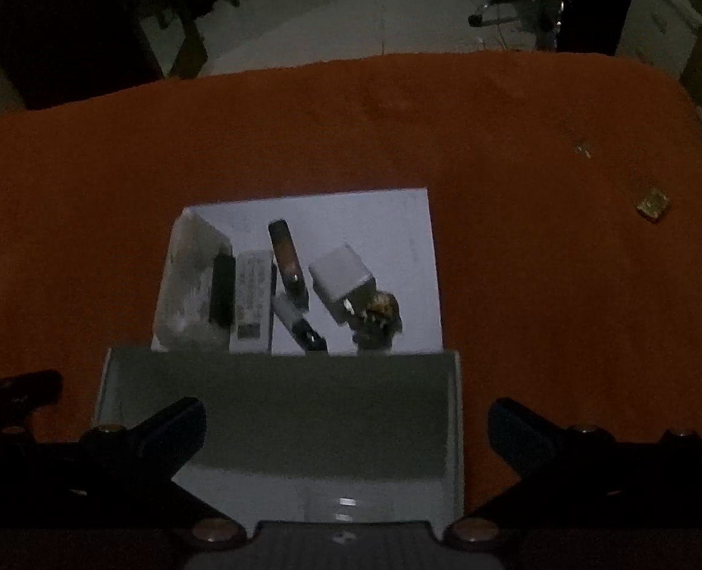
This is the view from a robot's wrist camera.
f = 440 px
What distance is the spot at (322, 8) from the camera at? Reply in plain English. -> Maybe 189.5 cm.
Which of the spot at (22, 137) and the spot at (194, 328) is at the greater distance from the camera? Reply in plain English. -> The spot at (22, 137), I'd say.
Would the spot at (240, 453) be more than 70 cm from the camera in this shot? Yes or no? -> no
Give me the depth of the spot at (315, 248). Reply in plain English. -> Somewhere near 52.5 cm.
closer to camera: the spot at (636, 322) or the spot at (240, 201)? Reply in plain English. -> The spot at (636, 322) is nearer.
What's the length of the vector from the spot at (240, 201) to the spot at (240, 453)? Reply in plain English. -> Close to 36.1 cm.
